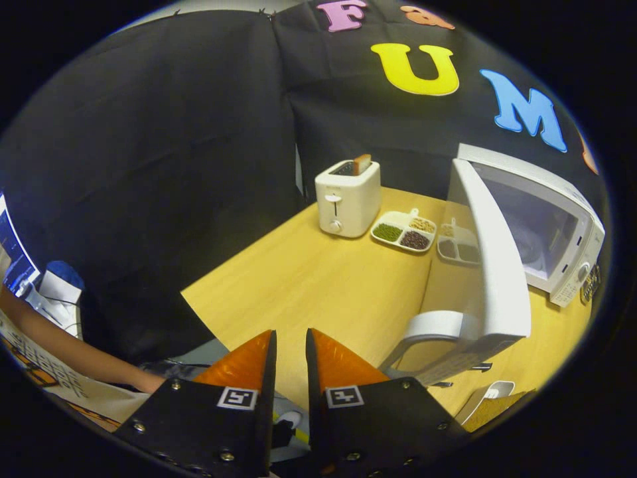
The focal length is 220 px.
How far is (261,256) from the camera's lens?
50.8 centimetres

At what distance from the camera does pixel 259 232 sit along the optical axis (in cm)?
91.0

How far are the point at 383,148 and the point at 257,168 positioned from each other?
0.49 m

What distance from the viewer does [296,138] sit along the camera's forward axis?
2.999ft

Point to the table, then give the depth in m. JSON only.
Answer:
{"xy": [320, 279], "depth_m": 0.424}

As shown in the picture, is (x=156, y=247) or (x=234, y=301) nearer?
(x=234, y=301)

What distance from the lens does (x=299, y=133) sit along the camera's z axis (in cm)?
88.9

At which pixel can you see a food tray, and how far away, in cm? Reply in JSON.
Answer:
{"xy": [405, 232], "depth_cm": 51.6}

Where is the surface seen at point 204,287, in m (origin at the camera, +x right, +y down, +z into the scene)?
(-0.255, 0.124, 0.432)

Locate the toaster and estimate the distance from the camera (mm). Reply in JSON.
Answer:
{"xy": [348, 197], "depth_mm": 451}

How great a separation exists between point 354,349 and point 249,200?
0.73 metres

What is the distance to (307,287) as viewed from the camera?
40.8 cm

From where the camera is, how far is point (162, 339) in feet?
2.19

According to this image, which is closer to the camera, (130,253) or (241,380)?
(241,380)

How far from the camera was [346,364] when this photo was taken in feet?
0.30

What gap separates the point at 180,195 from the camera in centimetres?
60.0

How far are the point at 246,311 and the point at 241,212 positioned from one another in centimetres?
54.9

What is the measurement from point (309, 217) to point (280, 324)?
393 millimetres

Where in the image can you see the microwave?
(552,226)

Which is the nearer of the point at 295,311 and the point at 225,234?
the point at 295,311

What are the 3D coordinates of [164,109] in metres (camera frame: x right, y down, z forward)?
(-0.463, -0.484, 0.432)
